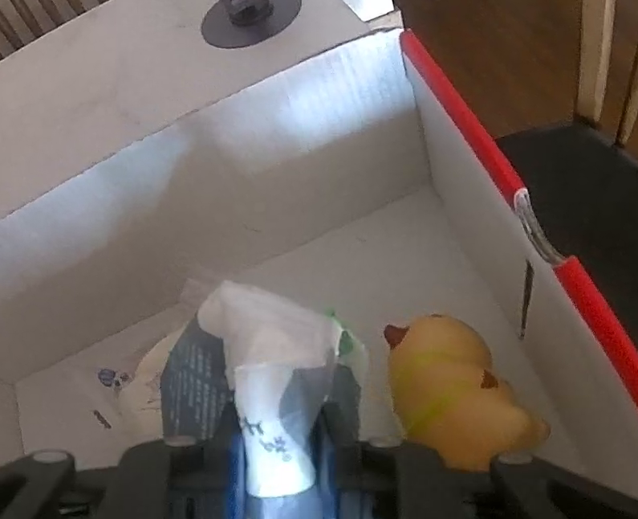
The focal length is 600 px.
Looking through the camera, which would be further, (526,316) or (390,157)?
(390,157)

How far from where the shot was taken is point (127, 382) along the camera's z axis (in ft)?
0.818

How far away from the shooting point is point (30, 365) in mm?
317

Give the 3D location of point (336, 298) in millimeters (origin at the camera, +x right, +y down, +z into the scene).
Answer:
(9, 19, 300)

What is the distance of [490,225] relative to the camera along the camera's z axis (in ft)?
0.745

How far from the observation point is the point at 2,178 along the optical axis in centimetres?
43.1

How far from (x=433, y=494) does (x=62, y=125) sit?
1.475ft

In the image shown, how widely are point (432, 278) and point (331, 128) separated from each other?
90 mm

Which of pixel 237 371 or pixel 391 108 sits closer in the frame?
pixel 237 371

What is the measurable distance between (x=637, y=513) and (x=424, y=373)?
159mm

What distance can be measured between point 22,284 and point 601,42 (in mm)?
630

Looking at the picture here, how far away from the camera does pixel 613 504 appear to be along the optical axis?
0.071m

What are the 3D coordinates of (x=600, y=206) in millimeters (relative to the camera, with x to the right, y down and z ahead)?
(323, -62, 628)

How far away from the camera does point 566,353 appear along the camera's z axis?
19.4cm

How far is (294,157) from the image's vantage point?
267 millimetres

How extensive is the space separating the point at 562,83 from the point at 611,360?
1315 millimetres

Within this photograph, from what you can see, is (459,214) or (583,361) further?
(459,214)

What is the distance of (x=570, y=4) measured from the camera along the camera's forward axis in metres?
1.419

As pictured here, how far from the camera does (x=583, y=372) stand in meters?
0.184

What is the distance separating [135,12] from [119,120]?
14.5cm

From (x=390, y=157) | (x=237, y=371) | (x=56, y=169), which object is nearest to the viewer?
(x=237, y=371)

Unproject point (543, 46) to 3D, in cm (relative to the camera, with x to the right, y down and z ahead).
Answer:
(56.9, -53.5, 136.0)

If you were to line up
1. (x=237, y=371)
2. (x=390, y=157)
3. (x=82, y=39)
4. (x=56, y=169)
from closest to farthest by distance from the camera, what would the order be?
(x=237, y=371) < (x=390, y=157) < (x=56, y=169) < (x=82, y=39)
